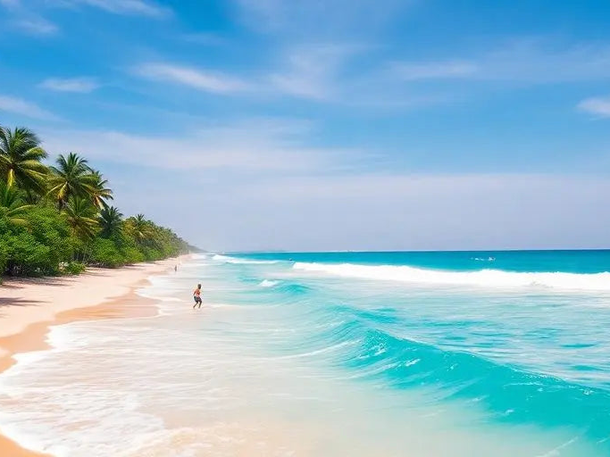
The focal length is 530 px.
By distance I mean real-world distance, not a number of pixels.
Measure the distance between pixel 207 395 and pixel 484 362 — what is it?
516 cm

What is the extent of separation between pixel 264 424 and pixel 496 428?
3.08 m

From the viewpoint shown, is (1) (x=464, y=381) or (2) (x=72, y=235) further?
(2) (x=72, y=235)

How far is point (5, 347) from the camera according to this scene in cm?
1224

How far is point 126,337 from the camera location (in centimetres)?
1427

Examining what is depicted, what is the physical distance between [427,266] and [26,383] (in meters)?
73.1

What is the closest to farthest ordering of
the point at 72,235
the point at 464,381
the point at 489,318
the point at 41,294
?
the point at 464,381 → the point at 489,318 → the point at 41,294 → the point at 72,235

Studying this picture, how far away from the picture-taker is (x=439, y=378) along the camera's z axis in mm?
9419

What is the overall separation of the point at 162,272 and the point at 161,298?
36.4 meters

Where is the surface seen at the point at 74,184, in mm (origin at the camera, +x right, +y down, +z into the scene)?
(-20615, -3959, 47751)

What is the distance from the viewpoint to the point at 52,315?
60.8 ft

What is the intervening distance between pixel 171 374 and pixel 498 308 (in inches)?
616

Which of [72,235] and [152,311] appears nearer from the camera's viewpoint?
[152,311]

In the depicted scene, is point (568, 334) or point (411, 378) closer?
point (411, 378)

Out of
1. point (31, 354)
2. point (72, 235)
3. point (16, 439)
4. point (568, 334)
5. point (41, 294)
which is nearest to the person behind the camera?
point (16, 439)

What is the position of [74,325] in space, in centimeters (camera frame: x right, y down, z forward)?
(-712, 300, 1648)

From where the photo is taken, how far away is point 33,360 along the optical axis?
11114 mm

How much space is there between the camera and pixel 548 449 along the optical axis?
20.2 ft

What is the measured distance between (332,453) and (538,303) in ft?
65.9

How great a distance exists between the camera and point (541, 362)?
418 inches

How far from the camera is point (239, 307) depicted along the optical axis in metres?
23.0

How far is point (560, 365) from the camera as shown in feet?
33.9

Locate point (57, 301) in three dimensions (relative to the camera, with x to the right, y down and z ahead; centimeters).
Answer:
(-1093, 322, 2359)
